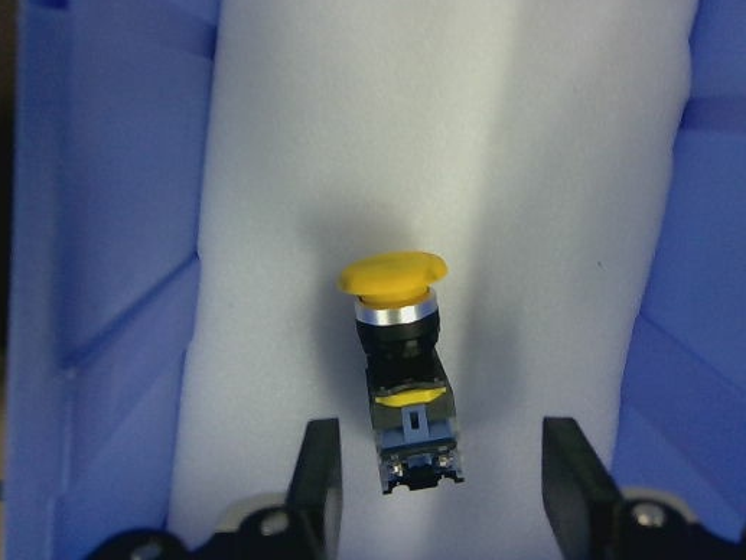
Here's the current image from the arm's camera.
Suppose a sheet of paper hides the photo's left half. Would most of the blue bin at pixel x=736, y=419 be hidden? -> No.
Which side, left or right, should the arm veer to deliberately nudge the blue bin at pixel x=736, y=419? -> Right.
